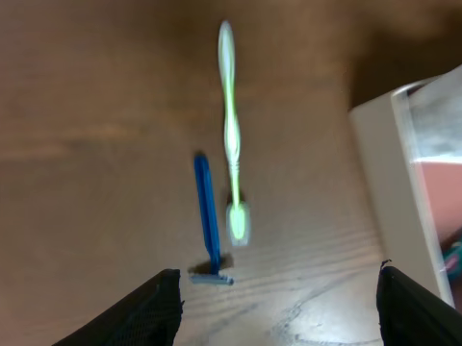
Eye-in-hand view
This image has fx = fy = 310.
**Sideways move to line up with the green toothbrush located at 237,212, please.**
3.2 cm to the left.

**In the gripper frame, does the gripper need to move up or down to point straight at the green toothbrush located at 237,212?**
Down.

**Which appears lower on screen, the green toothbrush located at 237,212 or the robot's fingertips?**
The robot's fingertips.

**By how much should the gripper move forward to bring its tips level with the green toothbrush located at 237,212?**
16.8 cm.

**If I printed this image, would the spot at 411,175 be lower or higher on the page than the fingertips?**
Higher.

